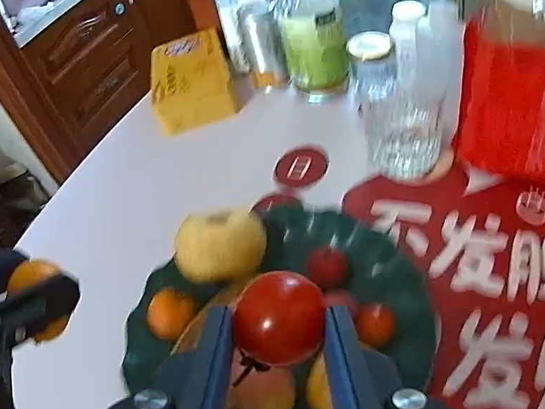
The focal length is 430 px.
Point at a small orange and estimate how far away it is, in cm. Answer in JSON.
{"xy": [170, 314], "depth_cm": 32.6}
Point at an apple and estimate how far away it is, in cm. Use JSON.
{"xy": [259, 408], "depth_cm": 24.7}
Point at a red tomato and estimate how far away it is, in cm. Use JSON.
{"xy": [278, 317], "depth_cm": 11.2}
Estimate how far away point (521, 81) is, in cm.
29.7
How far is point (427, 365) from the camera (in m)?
0.27
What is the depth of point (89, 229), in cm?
46.5
